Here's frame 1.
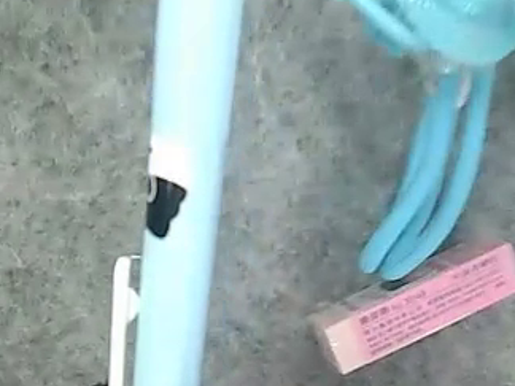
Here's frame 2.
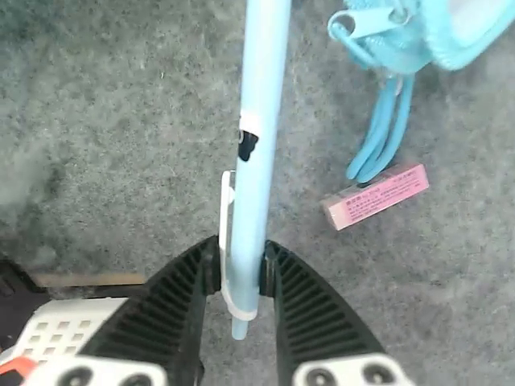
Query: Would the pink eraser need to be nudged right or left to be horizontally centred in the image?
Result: left
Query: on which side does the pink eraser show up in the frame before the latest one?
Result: right
